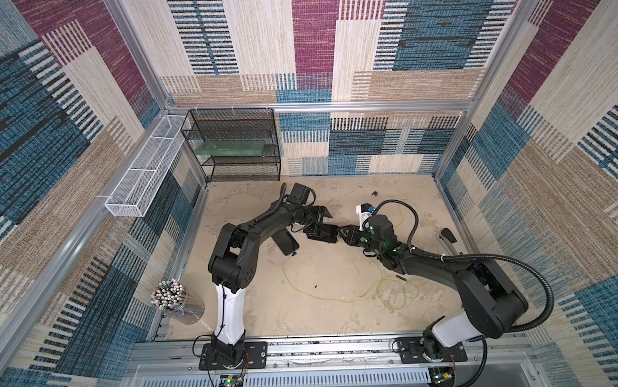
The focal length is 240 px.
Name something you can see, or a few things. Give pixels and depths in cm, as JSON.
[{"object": "black wire mesh shelf", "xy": [235, 143], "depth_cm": 109.3}, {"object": "green board on shelf", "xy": [206, 148], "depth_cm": 104.1}, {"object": "white wire mesh basket", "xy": [156, 153], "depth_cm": 84.2}, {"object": "clear cup of coloured sticks", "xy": [171, 296], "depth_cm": 68.4}]
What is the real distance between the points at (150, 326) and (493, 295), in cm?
102.4
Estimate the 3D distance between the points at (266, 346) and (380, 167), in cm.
93.6
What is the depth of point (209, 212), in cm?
111.4
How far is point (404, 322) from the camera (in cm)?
81.2
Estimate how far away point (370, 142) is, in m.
1.130
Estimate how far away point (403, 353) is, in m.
0.746
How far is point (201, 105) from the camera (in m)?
0.949
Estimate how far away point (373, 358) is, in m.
0.747
